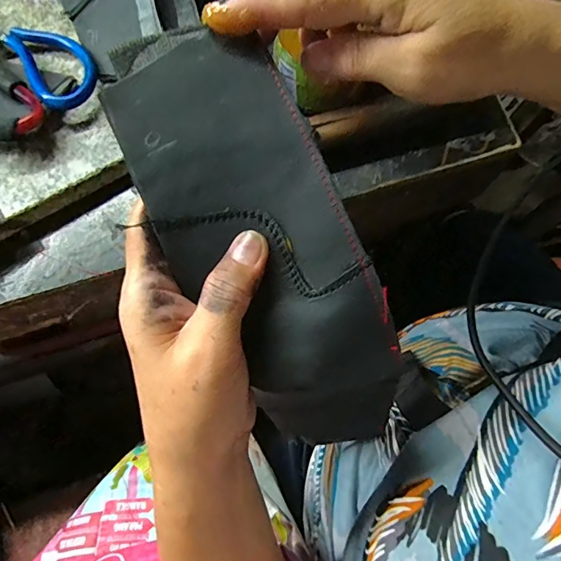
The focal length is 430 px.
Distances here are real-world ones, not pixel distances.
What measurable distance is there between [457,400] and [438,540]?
0.385ft

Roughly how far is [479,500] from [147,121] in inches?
9.60

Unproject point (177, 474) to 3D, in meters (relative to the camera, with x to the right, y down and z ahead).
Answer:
(-0.045, 0.085, 0.186)

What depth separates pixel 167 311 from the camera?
18.1 cm

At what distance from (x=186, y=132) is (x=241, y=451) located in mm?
152

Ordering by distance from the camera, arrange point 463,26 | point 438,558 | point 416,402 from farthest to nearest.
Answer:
point 416,402, point 438,558, point 463,26

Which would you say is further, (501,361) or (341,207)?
(501,361)

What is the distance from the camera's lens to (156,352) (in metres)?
0.176

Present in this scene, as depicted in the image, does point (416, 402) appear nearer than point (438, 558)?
No

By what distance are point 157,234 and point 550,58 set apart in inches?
7.58

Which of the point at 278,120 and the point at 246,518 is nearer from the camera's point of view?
the point at 278,120

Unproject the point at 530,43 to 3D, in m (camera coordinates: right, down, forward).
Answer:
(0.109, -0.103, 0.186)

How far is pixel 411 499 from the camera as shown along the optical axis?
23.4 centimetres

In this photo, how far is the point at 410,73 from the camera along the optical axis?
19.1cm

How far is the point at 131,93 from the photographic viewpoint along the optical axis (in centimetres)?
18.4

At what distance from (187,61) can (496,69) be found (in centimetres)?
13.9

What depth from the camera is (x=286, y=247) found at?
7.56 inches

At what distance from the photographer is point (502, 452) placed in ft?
0.766

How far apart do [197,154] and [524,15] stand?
0.510 feet

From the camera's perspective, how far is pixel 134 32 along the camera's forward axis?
331 mm

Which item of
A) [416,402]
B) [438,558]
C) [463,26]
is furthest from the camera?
[416,402]

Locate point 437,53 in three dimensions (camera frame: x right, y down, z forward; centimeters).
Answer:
(6.7, -9.8, 18.3)

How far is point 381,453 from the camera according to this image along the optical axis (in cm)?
32.9
